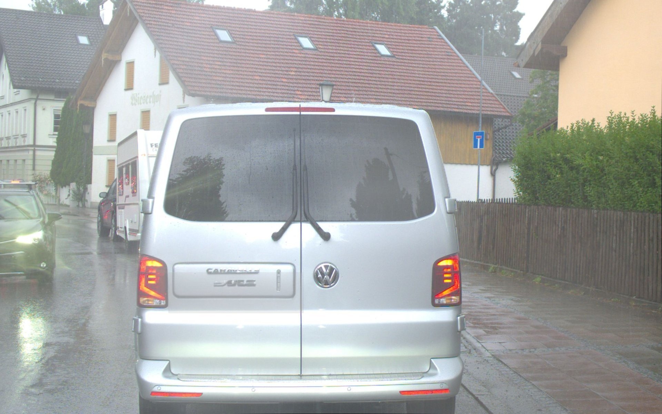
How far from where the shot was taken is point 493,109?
168ft

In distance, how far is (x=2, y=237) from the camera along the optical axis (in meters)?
17.8

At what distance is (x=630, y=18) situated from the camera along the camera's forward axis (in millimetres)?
21549

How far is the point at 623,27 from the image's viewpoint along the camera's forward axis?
71.3 ft

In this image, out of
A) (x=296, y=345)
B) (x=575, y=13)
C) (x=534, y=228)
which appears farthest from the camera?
(x=575, y=13)

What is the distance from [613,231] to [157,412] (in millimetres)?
9641

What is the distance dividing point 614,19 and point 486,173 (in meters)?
29.9

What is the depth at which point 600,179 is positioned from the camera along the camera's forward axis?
51.2 feet

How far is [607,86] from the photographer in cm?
2216

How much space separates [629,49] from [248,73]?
28.0 metres

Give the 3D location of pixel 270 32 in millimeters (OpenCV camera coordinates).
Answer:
(-2543, -7417, 51951)

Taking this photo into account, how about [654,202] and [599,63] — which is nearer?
[654,202]

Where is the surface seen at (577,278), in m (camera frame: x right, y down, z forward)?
(3.34, 1.01, 15.85)

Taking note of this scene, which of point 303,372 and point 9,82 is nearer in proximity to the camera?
point 303,372

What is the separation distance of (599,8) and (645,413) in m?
15.9

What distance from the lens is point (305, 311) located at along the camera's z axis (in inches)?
245

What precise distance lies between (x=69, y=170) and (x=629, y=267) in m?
51.1

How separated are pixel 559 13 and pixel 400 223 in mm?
17027

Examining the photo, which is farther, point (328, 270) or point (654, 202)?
point (654, 202)

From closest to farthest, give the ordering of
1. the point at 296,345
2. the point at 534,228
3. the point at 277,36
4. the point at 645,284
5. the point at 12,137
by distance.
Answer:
the point at 296,345
the point at 645,284
the point at 534,228
the point at 277,36
the point at 12,137

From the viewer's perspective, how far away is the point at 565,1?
2213 centimetres

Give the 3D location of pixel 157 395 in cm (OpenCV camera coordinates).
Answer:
(-89, 100, 615)

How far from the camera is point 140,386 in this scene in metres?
6.11
